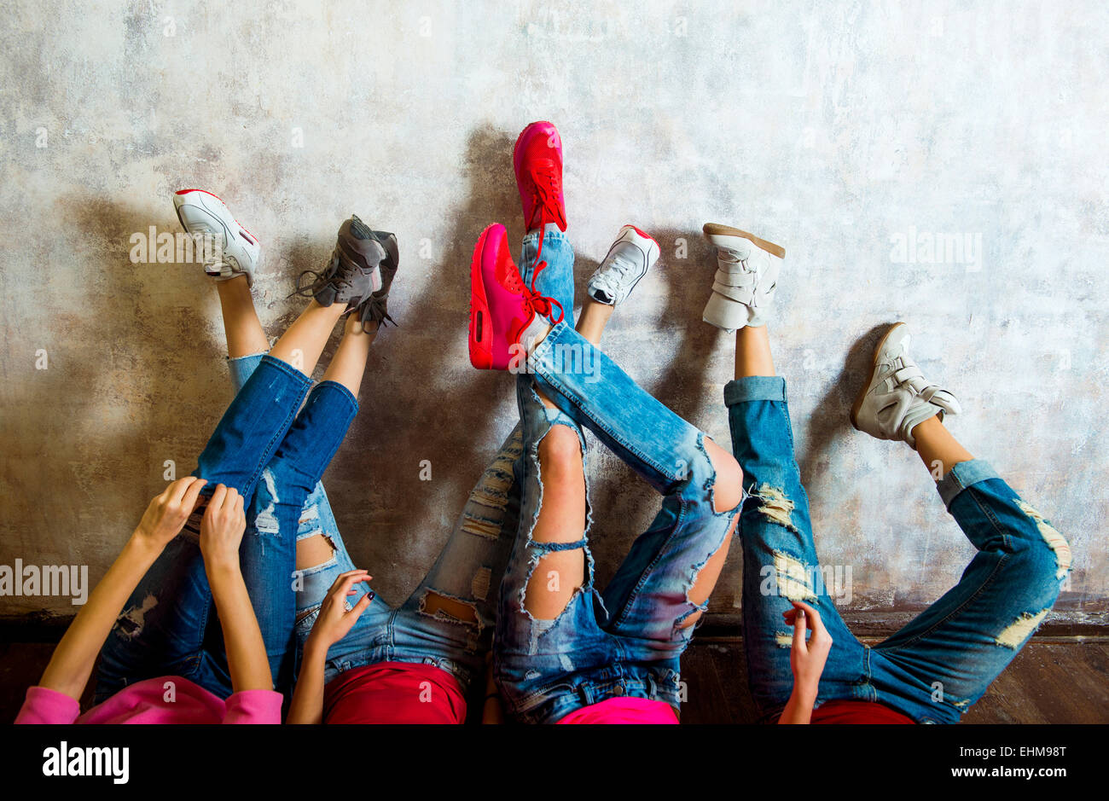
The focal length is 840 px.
Question: What's the depth to the red shoelace near x=546, y=214? A rough figure will do.
Answer: 1.5 m

Question: Range to the light blue ripped jeans near x=657, y=560? A rough figure will do.
Answer: 1.4 m

Question: What's the distance from my viewpoint to the white sneaker with red stripe near x=222, y=233? A rough figure will do.
Answer: 1.5 m

Question: Could you work out the distance between the spot at x=708, y=108 and the white sneaker with red stripe near x=222, y=233? A rough figure will do.
Answer: 0.9 m

Question: More than 1 m between the camera and the spot at x=245, y=121?
Answer: Yes

